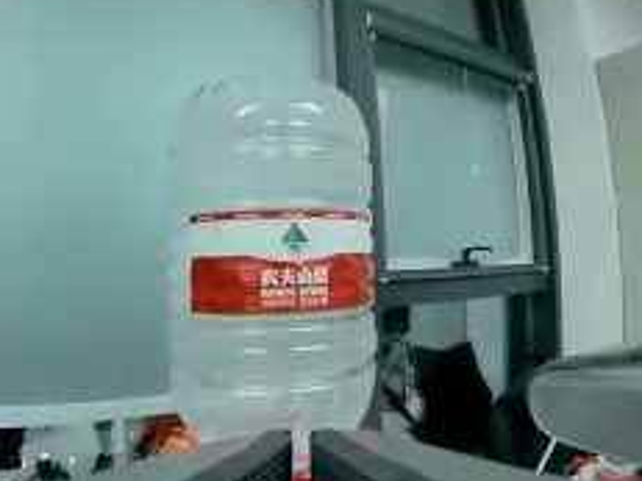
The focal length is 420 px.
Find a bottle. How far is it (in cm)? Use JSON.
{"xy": [273, 273], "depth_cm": 37.9}
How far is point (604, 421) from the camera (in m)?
0.108
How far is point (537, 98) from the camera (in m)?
1.474
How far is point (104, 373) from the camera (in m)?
0.843
